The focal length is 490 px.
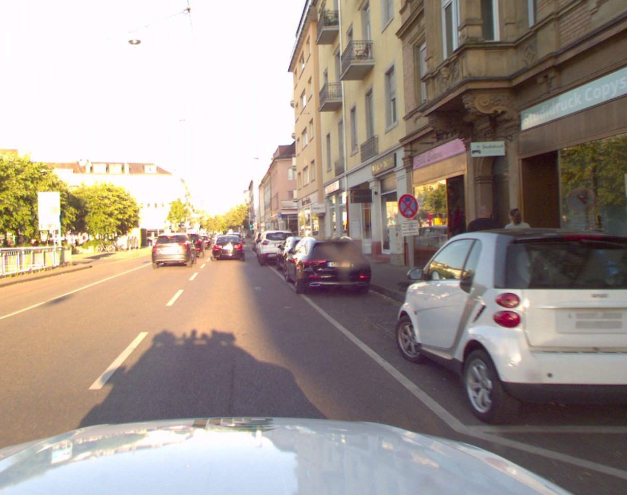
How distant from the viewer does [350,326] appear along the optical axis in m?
8.37

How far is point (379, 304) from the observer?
11.3 m

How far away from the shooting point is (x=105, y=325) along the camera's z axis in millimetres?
8132

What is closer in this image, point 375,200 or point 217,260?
point 375,200

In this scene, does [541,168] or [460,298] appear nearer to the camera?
[460,298]

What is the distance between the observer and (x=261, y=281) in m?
15.8

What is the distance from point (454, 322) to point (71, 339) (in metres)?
5.39

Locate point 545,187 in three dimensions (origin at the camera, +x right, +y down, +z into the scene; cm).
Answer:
(477, -127, 1148)

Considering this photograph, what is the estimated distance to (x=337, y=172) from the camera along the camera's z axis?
95.7ft

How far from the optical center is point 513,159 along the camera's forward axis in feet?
38.4

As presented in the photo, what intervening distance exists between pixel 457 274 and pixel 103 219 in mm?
45451

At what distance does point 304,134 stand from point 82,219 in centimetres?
2228

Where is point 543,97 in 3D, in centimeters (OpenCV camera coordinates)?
(439, -293, 1059)

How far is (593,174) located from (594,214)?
2.46 feet

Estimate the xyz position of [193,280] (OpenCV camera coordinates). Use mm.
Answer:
(-4087, 1105, 16120)

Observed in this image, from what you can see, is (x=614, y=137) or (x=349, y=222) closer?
(x=614, y=137)

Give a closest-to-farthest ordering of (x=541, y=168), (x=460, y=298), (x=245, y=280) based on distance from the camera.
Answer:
(x=460, y=298), (x=541, y=168), (x=245, y=280)

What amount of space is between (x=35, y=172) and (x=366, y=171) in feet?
85.0

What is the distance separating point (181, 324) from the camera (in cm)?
827

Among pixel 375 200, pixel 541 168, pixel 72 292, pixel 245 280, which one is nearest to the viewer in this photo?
pixel 541 168

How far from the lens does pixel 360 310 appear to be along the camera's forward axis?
398 inches

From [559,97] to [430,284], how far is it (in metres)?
6.52

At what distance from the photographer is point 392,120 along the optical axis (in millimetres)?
20334
